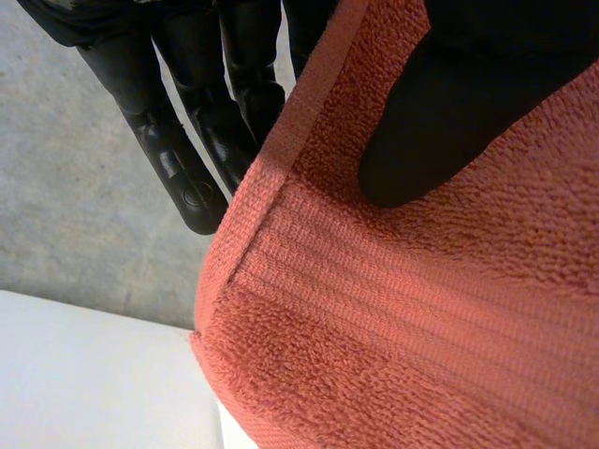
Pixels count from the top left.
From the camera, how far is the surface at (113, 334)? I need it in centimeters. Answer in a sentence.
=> I'd say 48.4cm.
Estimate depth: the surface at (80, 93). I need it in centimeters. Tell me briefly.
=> Somewhere near 45.1cm.
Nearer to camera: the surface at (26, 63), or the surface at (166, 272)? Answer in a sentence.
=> The closer one is the surface at (26, 63).
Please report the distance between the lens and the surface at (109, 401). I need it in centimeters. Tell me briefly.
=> About 38.1cm from the camera.
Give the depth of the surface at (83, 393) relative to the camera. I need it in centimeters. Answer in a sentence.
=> The depth is 38.1cm.
